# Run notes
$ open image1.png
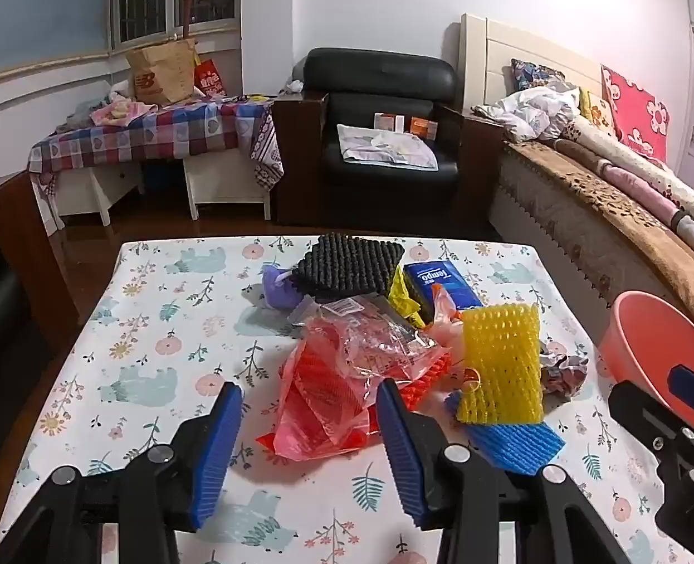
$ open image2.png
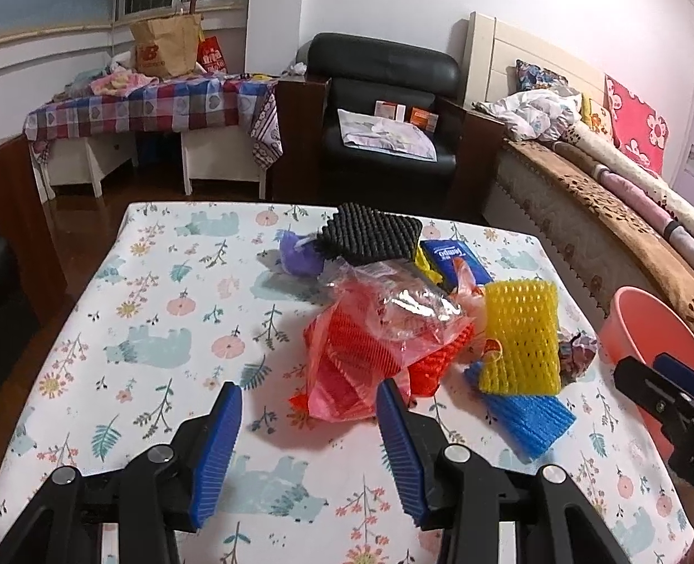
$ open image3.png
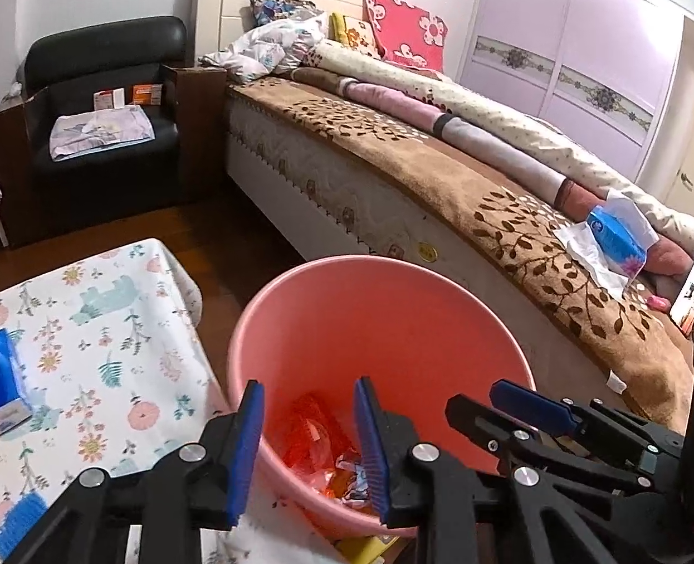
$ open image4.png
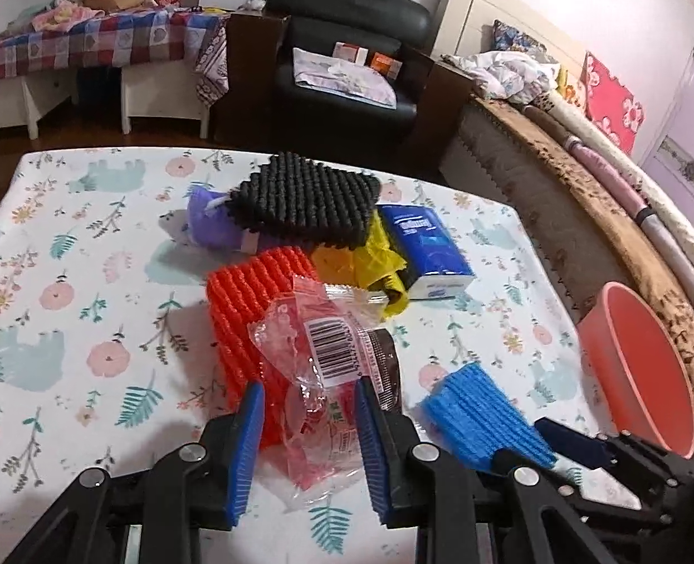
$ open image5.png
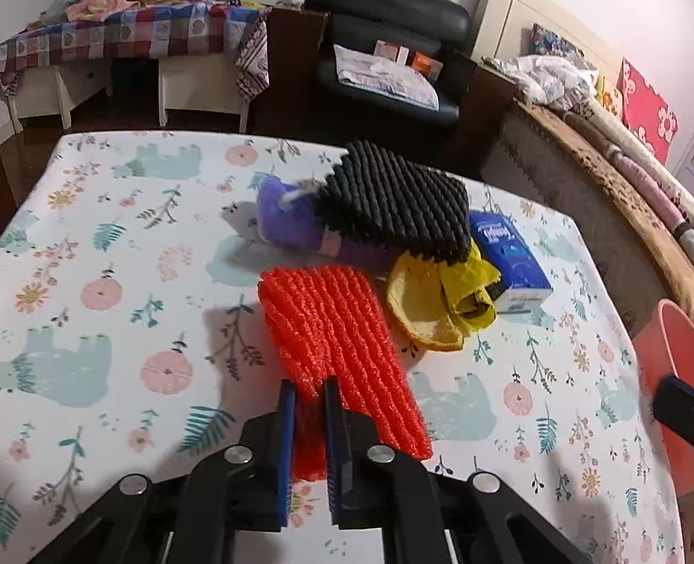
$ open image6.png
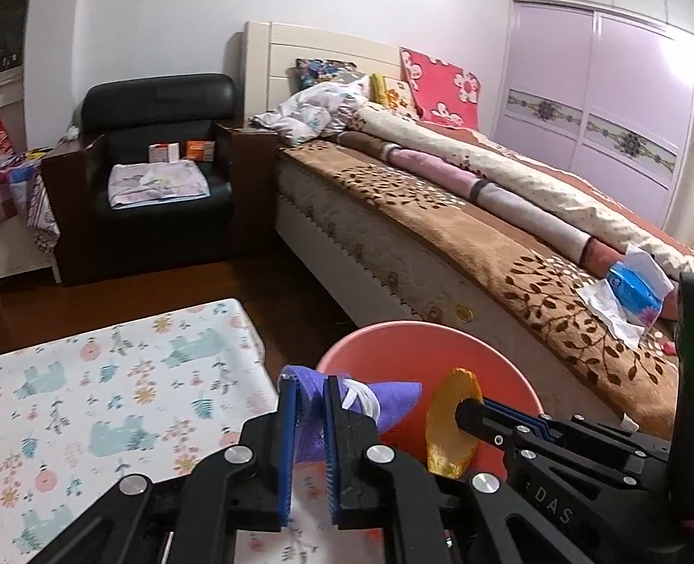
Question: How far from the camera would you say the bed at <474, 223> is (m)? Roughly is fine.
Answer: ~0.74 m

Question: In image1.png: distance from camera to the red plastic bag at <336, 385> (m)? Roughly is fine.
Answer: ~0.19 m

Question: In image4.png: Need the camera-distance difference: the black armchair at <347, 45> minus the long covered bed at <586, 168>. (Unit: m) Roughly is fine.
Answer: ~0.35 m

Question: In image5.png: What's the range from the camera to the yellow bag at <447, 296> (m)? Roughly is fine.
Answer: ~0.18 m

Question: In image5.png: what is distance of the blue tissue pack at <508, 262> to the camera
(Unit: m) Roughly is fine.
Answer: ~0.20 m

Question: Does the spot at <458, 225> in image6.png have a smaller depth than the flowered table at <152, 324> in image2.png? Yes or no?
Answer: no

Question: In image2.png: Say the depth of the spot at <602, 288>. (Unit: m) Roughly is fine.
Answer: ~0.71 m

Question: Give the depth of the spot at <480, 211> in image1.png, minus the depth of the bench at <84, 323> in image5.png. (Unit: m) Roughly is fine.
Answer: 1.25 m

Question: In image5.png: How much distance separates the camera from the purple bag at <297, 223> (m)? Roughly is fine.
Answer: ~0.18 m

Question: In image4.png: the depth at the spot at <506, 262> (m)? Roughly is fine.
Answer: ~0.31 m

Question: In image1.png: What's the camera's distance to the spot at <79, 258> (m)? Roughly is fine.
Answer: ~1.19 m

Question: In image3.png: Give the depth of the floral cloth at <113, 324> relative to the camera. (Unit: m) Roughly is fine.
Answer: ~0.22 m

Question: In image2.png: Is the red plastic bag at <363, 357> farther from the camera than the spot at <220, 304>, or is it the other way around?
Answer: the spot at <220, 304>

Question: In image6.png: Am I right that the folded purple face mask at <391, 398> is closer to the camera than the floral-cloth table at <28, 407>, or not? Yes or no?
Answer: yes

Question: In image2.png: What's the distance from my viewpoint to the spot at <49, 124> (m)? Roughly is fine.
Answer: ~1.03 m

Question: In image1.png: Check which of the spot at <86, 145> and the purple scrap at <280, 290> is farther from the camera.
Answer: the spot at <86, 145>

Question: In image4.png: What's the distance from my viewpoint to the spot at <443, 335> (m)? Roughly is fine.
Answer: ~0.22 m

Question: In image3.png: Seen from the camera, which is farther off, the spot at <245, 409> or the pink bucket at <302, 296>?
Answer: the pink bucket at <302, 296>

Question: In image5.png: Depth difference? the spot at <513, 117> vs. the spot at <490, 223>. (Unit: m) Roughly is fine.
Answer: ~0.85 m

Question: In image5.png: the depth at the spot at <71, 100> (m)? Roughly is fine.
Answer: ~1.00 m

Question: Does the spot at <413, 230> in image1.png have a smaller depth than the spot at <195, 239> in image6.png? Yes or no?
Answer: no

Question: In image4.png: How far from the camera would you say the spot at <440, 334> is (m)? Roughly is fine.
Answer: ~0.22 m

